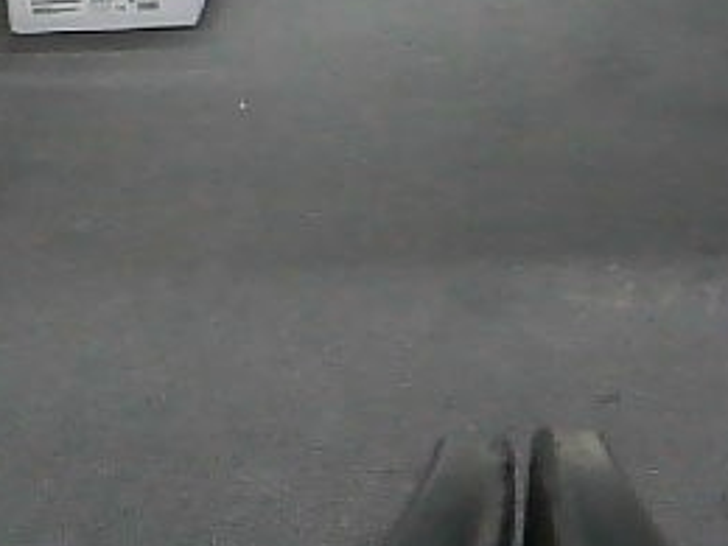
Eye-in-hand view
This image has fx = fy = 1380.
Q: Checking: how far is pixel <270, 71> from my camera right now in centimetres? Roughly is fine. Answer in a sentence.
A: The camera sees pixel <270, 71> at a depth of 97 centimeters.
Q: Is it pixel <659, 494> or pixel <259, 222> that's closer to the camera? Answer in a sentence.
A: Of pixel <659, 494> and pixel <259, 222>, nearest the camera position is pixel <659, 494>.
Q: How far into the scene is pixel <9, 312>, counting from the camera in centimetres? Roughly is fine. Answer in a sentence.
A: The camera is separated from pixel <9, 312> by 63 centimeters.
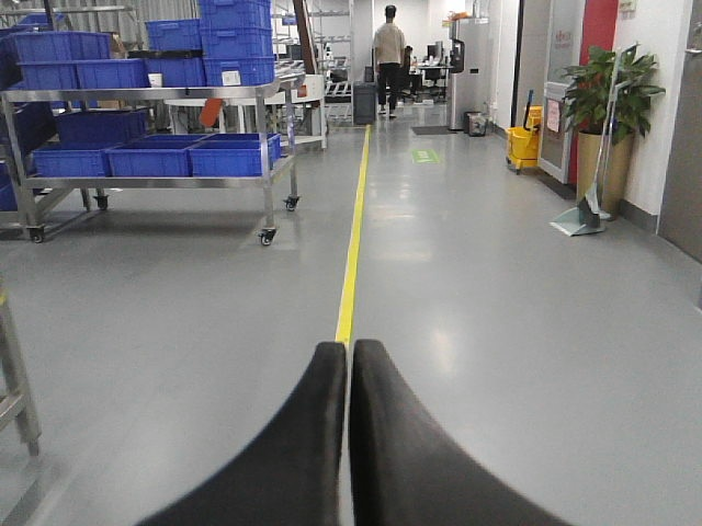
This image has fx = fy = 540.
Q: Checking: how far is pixel <637, 274> from my camera right now in centimetres? Roughly is fine. Answer in a sentence.
A: The camera sees pixel <637, 274> at a depth of 259 centimeters.
Q: Is it pixel <638, 305> or pixel <79, 119> that's closer to the camera? Answer in a sentence.
A: Of pixel <638, 305> and pixel <79, 119>, nearest the camera position is pixel <638, 305>.
Q: How far into the scene is pixel <518, 271>, counting from the camera in centimetres? Roughly is fine. Answer in a sentence.
A: The camera is separated from pixel <518, 271> by 265 centimeters.
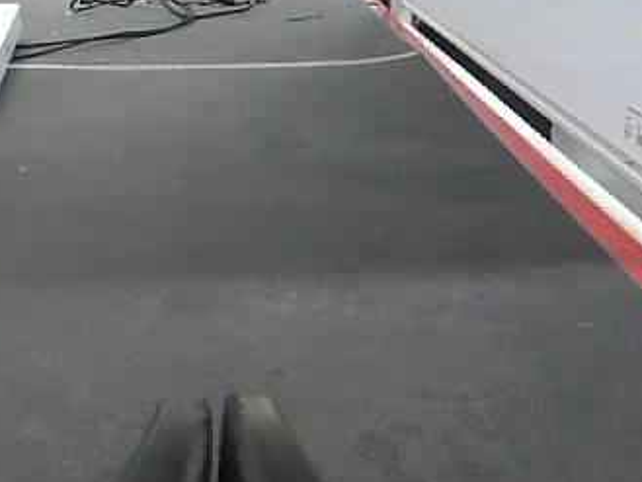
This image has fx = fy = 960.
Q: Checking: how far is pixel <576, 371> from my camera right now in centimetres? Roughly is fine. Answer in a sentence.
A: The camera sees pixel <576, 371> at a depth of 53 centimeters.
Q: Is it pixel <363, 278> or pixel <102, 346> that's closer to the camera? Answer in a sentence.
A: Of pixel <363, 278> and pixel <102, 346>, nearest the camera position is pixel <102, 346>.
Q: How far into the scene is pixel <10, 344>, counting from the camera in centimetres? Roughly is fine. Answer in a sentence.
A: The camera is separated from pixel <10, 344> by 54 centimeters.
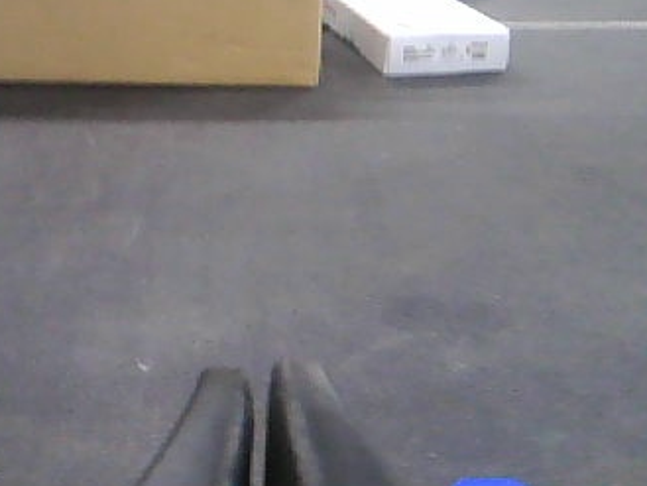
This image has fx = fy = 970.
Q: Checking: how far is pixel <392, 429> from my camera right now in centimetres? Roughly is fine. Answer in a sentence.
A: The camera sees pixel <392, 429> at a depth of 44 centimeters.
Q: Is it pixel <520, 416> or pixel <81, 14> that's closer to the camera? Answer in a sentence.
A: Of pixel <520, 416> and pixel <81, 14>, nearest the camera position is pixel <520, 416>.
Q: How far into the scene is pixel <321, 431>, counting from the camera in centimetres? Roughly is fine. Answer in a sentence.
A: The camera is separated from pixel <321, 431> by 10 centimeters.
